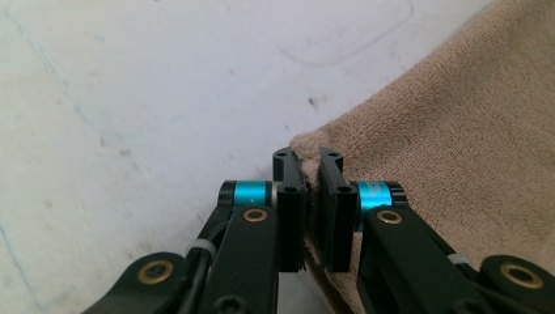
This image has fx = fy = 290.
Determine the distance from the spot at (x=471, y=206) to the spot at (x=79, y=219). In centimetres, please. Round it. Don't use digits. twenty centimetres
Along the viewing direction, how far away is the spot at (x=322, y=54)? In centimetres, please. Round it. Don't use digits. twenty-one centimetres
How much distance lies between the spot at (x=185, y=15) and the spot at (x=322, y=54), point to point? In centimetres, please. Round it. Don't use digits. eleven centimetres
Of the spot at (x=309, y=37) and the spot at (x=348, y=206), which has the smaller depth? the spot at (x=348, y=206)
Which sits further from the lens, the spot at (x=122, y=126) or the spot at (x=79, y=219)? the spot at (x=122, y=126)
